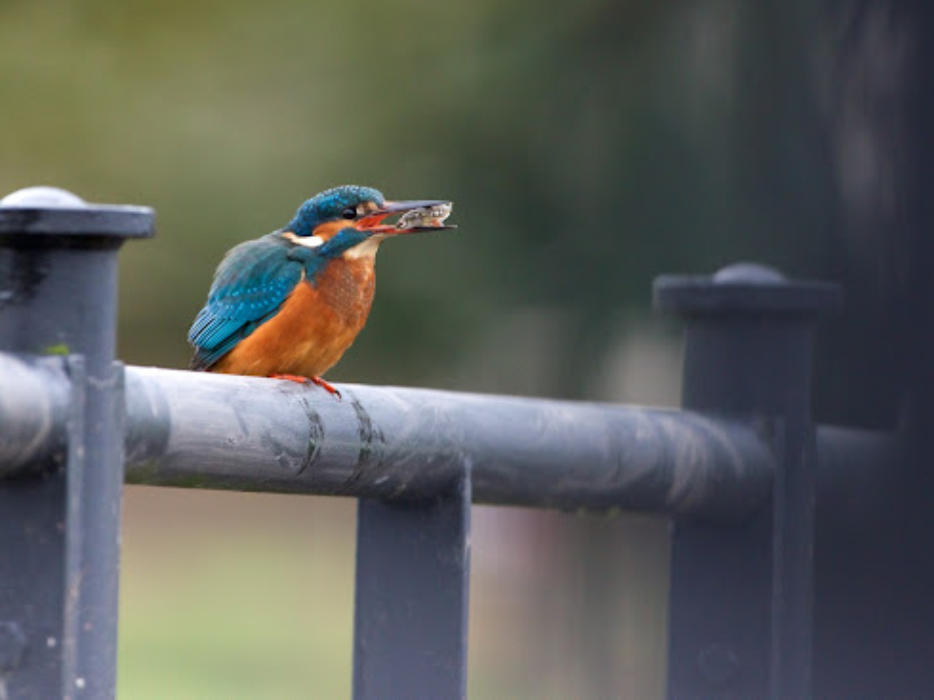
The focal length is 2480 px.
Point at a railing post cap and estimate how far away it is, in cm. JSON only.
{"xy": [42, 216], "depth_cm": 108.0}
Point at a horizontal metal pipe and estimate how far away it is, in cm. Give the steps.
Position in the image: (435, 447)
Opposite edges: (132, 424), (767, 470)
Apparent span = sqrt((767 - 132)^2 + (470 - 424)^2) = 637 px
True span ≈ 32.5 cm
Distance = focal length * true span / apparent span = 2480 * 32.5 / 637 = 126.5 cm
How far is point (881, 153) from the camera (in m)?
0.93
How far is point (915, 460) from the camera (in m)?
0.93
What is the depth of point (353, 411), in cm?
124.4
